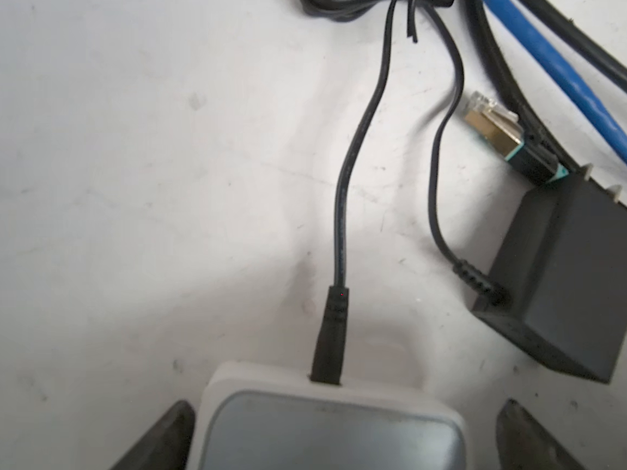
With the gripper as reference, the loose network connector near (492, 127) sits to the right.
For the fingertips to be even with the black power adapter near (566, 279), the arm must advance 2.4 cm.
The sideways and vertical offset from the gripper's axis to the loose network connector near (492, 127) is 5.2 cm right and 5.4 cm up.
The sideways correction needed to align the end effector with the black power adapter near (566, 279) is 6.5 cm right.
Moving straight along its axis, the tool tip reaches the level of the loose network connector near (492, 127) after 6.3 cm.
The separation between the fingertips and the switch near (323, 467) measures 2.0 cm.
